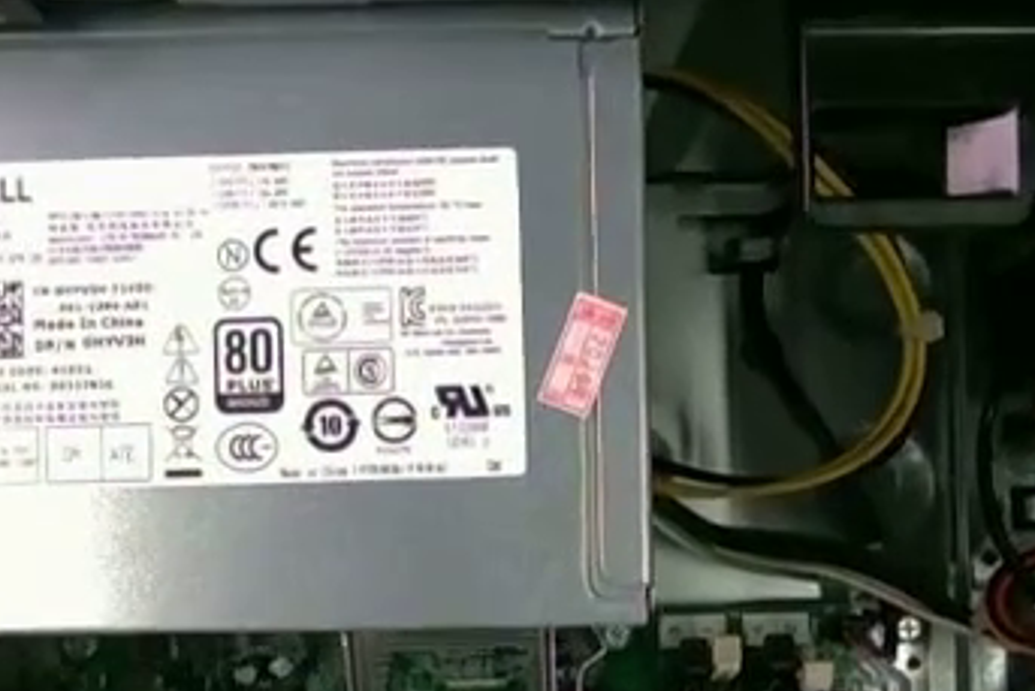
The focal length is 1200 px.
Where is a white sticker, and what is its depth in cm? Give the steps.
Location: (251, 318)
Edge pixels: (218, 159), (228, 485)
Span in the image = √((228 − 218)² + (485 − 159)²) = 326 px
Actual span ≈ 4.2 cm
Distance from the camera = focal length × actual span / span in the image = 1200 × 4.2 / 326 = 15.5 cm
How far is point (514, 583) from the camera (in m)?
0.154
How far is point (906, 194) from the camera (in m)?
0.163
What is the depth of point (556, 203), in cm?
15.4
